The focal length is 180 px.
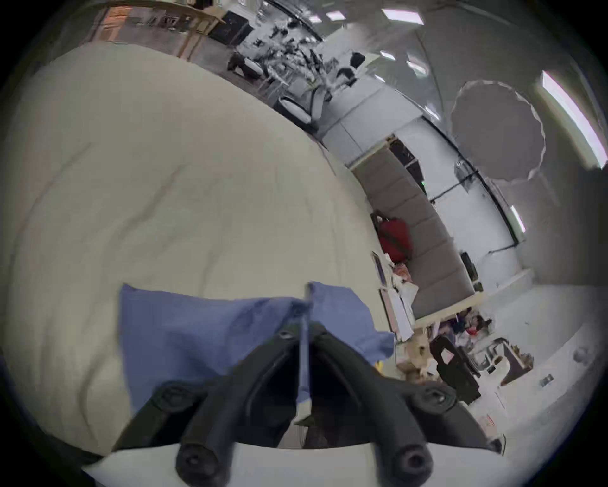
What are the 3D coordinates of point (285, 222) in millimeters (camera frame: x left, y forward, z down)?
(39, 369, -44)

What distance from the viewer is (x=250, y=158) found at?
0.39 m

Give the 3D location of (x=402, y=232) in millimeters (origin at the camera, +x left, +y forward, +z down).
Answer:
(-517, 857, -62)

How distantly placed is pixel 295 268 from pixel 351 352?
25.5 centimetres

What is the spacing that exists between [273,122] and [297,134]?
0.18 meters

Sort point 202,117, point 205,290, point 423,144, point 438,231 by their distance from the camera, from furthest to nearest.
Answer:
point 423,144 > point 438,231 > point 202,117 > point 205,290

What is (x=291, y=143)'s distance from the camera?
65.9 cm

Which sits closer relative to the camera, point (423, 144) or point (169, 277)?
point (169, 277)

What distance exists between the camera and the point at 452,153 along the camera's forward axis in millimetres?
4607

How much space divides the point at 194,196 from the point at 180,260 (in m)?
0.11

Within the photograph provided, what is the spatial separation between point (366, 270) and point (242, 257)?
1.458 feet

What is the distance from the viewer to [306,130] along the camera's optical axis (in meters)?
2.15

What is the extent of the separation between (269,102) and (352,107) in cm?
152.0

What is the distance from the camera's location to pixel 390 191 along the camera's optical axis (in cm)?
102.4

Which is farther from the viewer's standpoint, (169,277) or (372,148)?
(372,148)

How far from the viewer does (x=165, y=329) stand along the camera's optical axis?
12.3 cm

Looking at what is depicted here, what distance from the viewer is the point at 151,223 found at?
0.547 ft

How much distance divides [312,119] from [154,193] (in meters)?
2.56

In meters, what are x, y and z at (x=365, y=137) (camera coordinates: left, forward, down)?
(-0.991, 2.466, -1.712)

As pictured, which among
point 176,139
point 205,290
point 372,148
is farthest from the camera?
point 372,148

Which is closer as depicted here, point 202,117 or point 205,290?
point 205,290

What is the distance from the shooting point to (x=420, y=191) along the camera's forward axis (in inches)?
35.32

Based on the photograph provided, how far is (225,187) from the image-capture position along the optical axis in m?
0.29
